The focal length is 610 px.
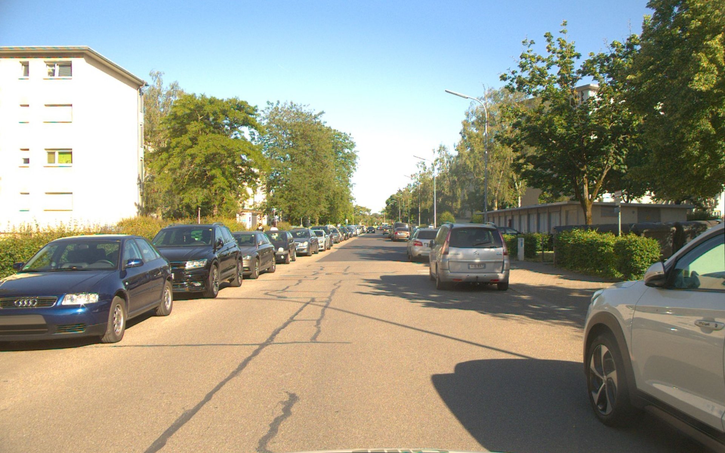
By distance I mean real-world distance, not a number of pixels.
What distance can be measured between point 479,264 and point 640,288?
10.2 meters

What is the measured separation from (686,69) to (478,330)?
1077cm

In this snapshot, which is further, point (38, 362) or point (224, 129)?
point (224, 129)

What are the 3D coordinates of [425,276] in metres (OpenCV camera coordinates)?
(1.83, 1.63, 19.54)

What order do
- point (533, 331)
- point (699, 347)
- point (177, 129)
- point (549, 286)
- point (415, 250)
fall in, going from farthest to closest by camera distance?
1. point (177, 129)
2. point (415, 250)
3. point (549, 286)
4. point (533, 331)
5. point (699, 347)

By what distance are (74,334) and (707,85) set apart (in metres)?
15.1

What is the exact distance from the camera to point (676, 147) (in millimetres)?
19767

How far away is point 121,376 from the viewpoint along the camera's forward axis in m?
6.39

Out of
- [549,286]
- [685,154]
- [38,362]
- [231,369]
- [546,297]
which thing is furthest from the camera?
[685,154]

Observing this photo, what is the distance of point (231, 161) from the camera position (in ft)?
154

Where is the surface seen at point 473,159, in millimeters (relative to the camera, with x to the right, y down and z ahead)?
(11714, -6688, 67957)

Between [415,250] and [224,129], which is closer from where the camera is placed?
[415,250]

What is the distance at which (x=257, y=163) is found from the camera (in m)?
42.5

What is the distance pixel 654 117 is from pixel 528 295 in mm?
8679

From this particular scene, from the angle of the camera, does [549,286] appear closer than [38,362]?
No

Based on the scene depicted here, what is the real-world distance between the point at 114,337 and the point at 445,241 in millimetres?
8894

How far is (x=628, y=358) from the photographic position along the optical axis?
4.55 metres

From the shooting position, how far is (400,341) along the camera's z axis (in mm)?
8045

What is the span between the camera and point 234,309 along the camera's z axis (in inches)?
446

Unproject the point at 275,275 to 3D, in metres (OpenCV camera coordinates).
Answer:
(-3.09, 1.65, 20.26)

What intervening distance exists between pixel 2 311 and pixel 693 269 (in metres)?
7.48

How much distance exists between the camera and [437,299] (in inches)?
513

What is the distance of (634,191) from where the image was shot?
148 ft
